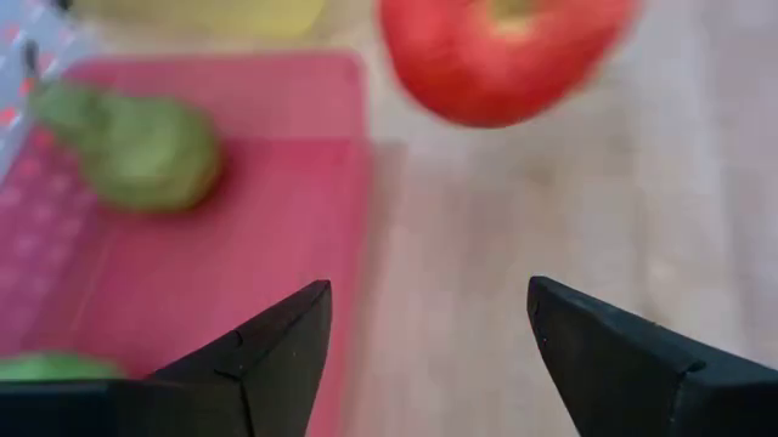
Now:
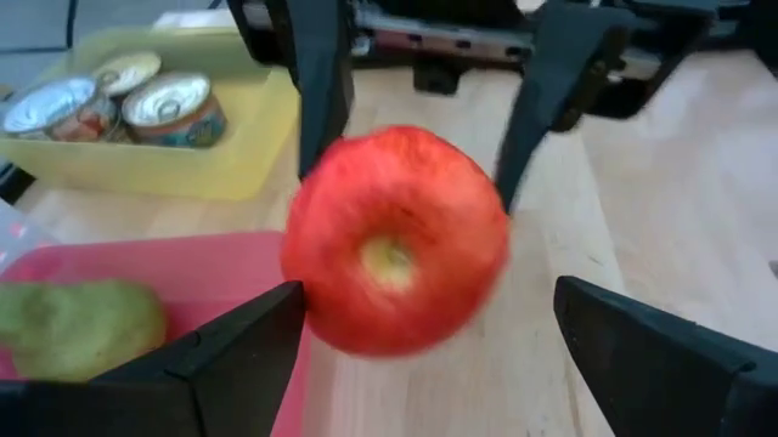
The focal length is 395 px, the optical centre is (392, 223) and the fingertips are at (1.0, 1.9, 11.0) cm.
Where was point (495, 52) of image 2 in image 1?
out of view
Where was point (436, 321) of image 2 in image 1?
[546, 84]
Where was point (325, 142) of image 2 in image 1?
out of view
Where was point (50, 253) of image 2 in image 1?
[102, 61]
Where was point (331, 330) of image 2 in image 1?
[430, 86]
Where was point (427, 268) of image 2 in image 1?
[554, 16]
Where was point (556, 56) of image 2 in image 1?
out of view
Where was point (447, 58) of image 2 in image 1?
out of view
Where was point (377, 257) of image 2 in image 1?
[497, 6]
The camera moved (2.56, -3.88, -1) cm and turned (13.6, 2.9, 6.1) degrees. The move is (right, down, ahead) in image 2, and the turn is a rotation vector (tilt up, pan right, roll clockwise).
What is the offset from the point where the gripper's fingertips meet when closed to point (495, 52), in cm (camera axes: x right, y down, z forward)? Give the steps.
Match in image 1: out of view, so can't triangulate
Depth ~ 15.1 cm
Right of the camera = (x - centre x) * depth / focal length = (495 - 392) * 15.1 / 395 = 3.9 cm
Down from the camera = (y - centre y) * depth / focal length = (52 - 223) * 15.1 / 395 = -6.5 cm
From the fingertips = (right, down, depth) - fingertips = (3.9, -6.5, 15.1) - (1.0, 1.9, 11.0) = (2.9, -8.4, 4.1) cm
Between the fingers? no
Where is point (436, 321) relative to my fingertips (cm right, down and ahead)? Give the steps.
Match in image 1: (546, 84)
Lens distortion: small
With the camera's turn undone = (546, 84) rotated by (-13.6, -2.9, -6.1) degrees = (506, 171)
Parallax in y = 171 - 321 = -150 px
Pixels from centre = 171 - 223 = -52 px
Depth = (focal length * move down - pixels from centre * move ahead) / parallax = (395 * (-3.88) - (-52) * (-1)) / (-150) = (-1532.6 - 52) / (-150) = -1584.6 / (-150) = 10.6 cm
Right of the camera = (x - centre x) * depth / focal length = (436 - 392) * 10.6 / 395 = 1.2 cm
Down from the camera = (y - centre y) * depth / focal length = (321 - 223) * 10.6 / 395 = 2.6 cm
From the fingertips = (right, down, depth) - fingertips = (1.2, 2.6, 10.6) - (1.0, 1.9, 11.0) = (0.2, 0.7, -0.4) cm
Between the fingers? yes
